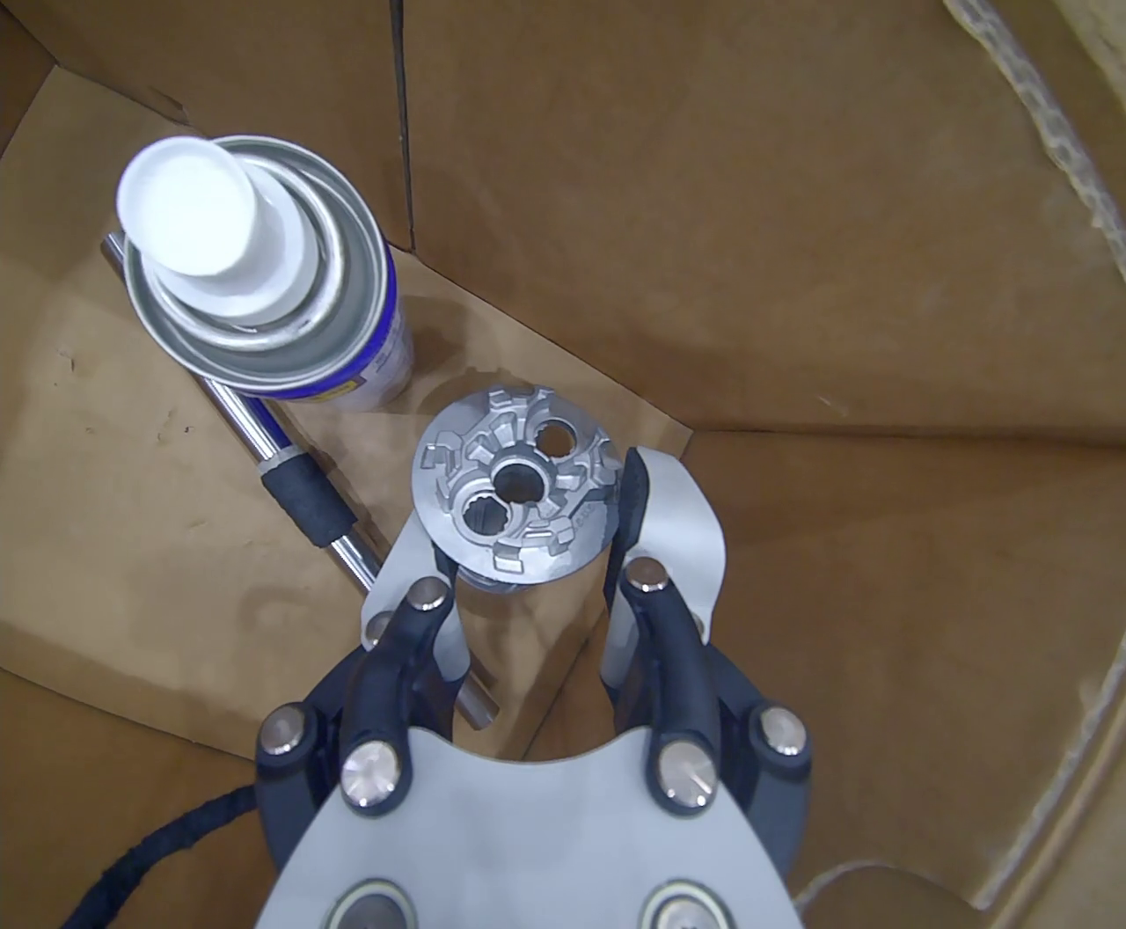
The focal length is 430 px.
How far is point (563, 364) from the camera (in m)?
0.181
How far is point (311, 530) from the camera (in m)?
0.150
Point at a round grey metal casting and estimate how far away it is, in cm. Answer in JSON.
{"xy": [514, 490], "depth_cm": 11.3}
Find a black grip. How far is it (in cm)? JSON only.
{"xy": [304, 499], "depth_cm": 14.8}
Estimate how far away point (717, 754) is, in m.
0.061
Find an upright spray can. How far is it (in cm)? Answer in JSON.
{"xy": [262, 290], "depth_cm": 6.4}
